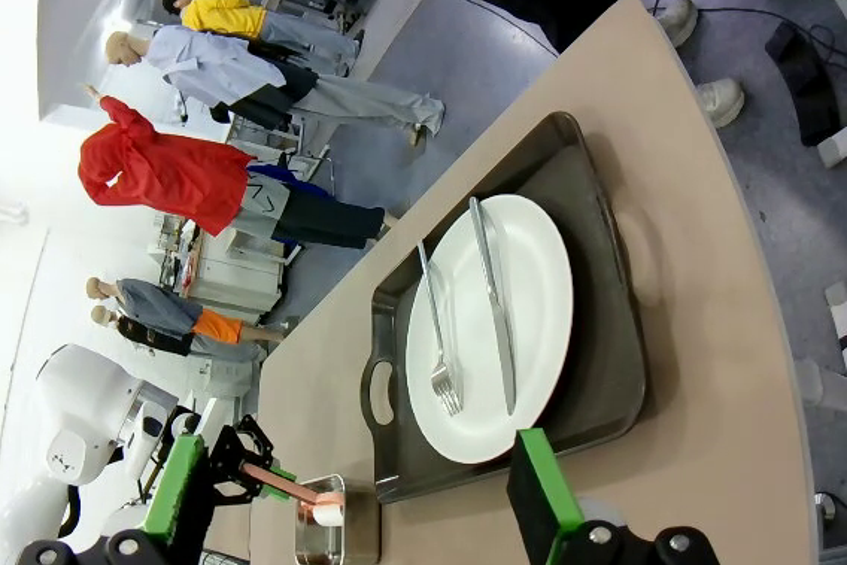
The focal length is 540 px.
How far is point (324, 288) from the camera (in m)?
4.023
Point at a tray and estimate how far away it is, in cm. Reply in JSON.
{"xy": [597, 401], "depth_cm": 37.8}
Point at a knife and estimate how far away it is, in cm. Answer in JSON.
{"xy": [500, 324], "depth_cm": 48.3}
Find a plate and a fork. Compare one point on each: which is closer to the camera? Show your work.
Plate: pixel (527, 248), depth ~ 47.2 cm
Fork: pixel (440, 379), depth ~ 54.3 cm
Comparison: 47.2 < 54.3
Closer: plate
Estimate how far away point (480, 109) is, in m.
2.273
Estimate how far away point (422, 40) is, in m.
3.001
